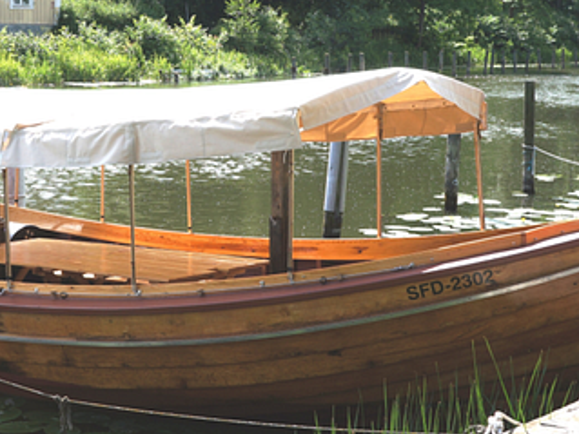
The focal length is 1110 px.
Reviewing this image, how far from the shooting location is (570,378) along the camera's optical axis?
8.34m

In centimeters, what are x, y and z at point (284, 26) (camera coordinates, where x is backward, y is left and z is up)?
(-5568, 30, 953)

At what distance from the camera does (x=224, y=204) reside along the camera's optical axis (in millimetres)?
20430

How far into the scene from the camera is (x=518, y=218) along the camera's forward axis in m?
18.8

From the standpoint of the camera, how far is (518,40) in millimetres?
72491

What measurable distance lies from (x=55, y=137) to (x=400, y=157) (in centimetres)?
2057

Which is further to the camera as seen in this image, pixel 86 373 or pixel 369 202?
pixel 369 202

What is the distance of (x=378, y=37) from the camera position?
65.8m

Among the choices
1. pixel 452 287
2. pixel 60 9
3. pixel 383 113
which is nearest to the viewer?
pixel 452 287

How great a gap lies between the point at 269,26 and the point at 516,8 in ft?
89.7

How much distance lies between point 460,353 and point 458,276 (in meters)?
0.59

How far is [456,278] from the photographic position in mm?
7910

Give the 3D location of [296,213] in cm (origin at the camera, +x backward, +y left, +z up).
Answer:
(-1961, -12, 6)

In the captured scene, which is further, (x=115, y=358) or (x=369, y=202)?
(x=369, y=202)

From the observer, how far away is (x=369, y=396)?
829 cm

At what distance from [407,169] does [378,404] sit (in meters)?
17.9

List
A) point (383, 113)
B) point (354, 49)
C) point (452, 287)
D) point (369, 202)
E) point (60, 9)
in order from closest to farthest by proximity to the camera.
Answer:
point (452, 287) → point (383, 113) → point (369, 202) → point (60, 9) → point (354, 49)

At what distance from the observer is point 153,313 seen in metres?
8.36

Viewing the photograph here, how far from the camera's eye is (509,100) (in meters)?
46.1

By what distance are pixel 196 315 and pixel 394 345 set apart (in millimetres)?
1466

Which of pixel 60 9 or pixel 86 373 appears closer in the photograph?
pixel 86 373

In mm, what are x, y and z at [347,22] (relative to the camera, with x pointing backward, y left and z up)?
(-61313, -3124, 10622)

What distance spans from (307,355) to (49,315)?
6.98 feet
